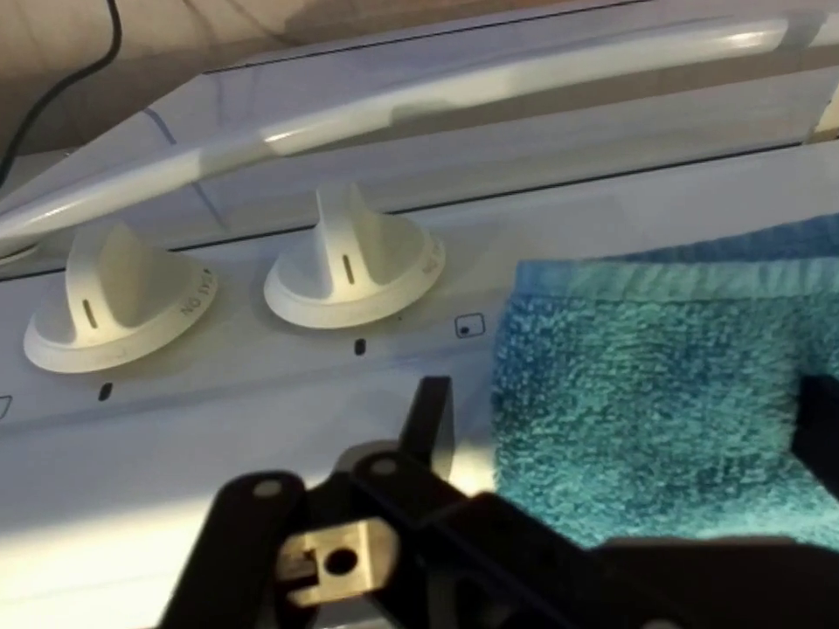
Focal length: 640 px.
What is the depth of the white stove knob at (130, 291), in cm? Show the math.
Real span ≈ 4.6 cm
Opposite edges: (89, 371), (154, 247)
Apparent span = √((154 - 89)² + (371 - 247)²) = 140 px
Distance from the camera = focal length × real span / apparent span = 640 × 4.6 / 140 = 21.0 cm
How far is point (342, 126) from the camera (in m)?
0.269
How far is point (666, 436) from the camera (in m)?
0.142
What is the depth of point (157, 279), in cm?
20.7
